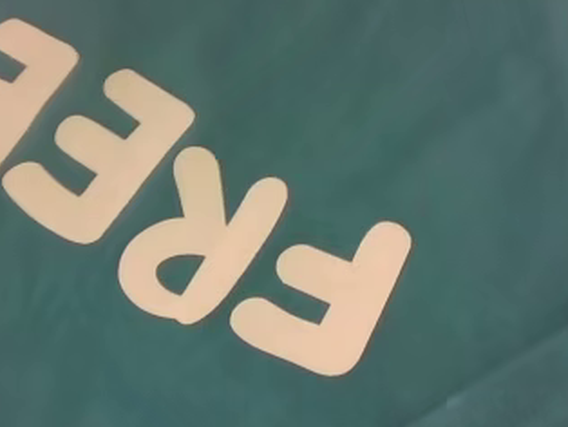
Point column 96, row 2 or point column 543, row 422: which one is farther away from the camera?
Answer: Point column 96, row 2.
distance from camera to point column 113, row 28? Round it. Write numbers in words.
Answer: Thirty-four centimetres.
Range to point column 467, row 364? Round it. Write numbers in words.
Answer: Twenty-eight centimetres.
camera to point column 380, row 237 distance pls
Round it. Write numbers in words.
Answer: Thirty centimetres.
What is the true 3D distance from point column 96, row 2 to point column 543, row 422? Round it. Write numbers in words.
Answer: Eighteen centimetres.
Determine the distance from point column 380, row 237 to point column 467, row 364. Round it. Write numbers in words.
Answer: Four centimetres.
